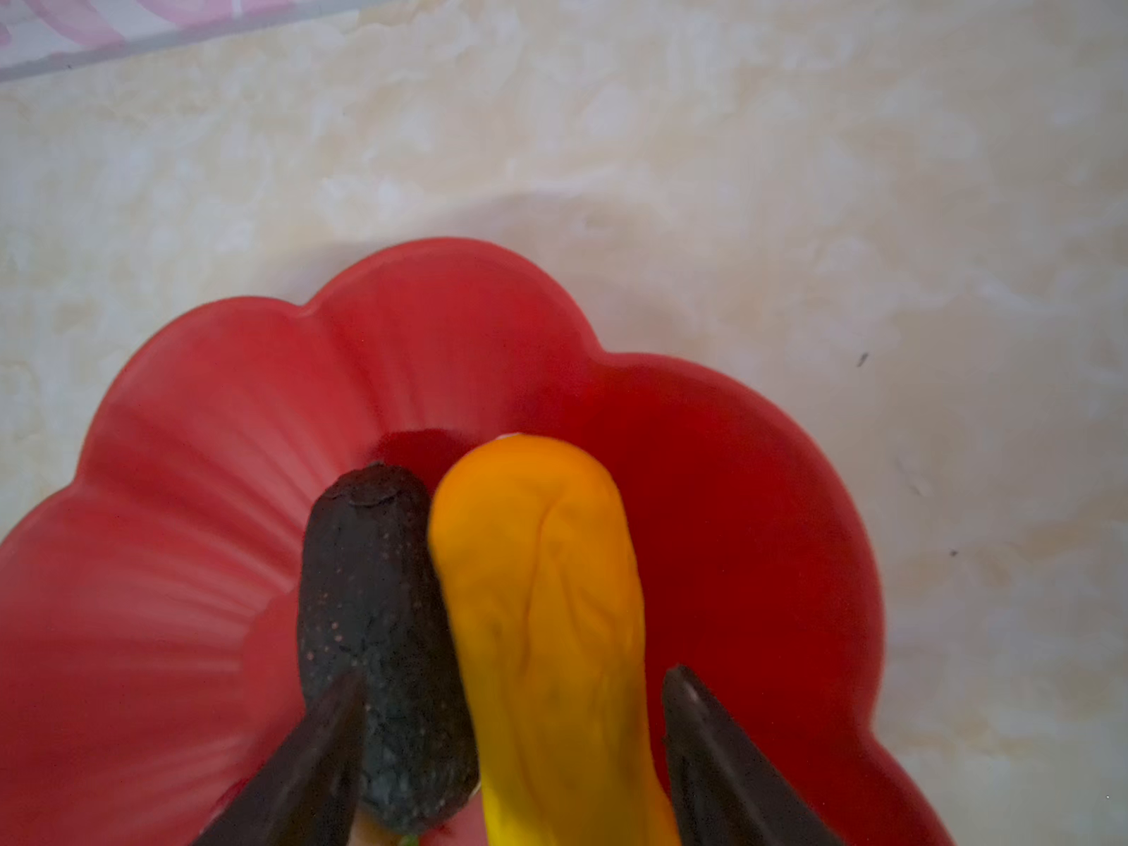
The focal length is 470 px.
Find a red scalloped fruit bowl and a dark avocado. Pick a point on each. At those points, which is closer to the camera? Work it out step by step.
Red scalloped fruit bowl: pixel (126, 697), depth ≈ 15.4 cm
Dark avocado: pixel (370, 597), depth ≈ 11.8 cm
Depths: 11.8 < 15.4
Closer to the camera: dark avocado
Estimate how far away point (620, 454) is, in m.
0.12
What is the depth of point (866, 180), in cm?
16.0
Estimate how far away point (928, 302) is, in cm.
14.8
